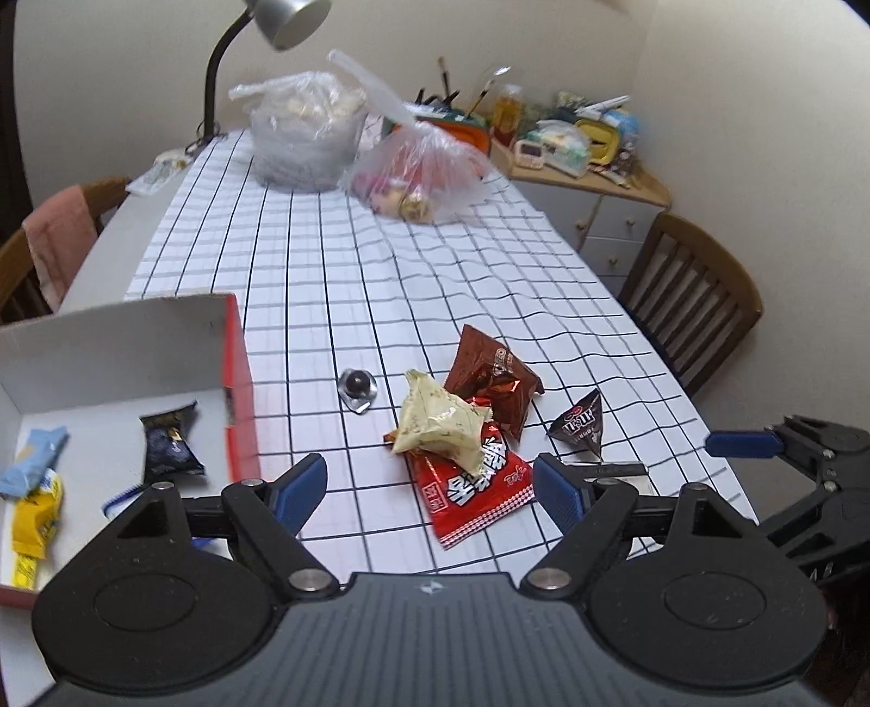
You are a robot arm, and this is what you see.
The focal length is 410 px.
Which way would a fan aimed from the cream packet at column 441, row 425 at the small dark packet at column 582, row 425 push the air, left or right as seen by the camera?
right

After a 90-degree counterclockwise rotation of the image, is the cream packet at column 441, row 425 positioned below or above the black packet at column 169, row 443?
above

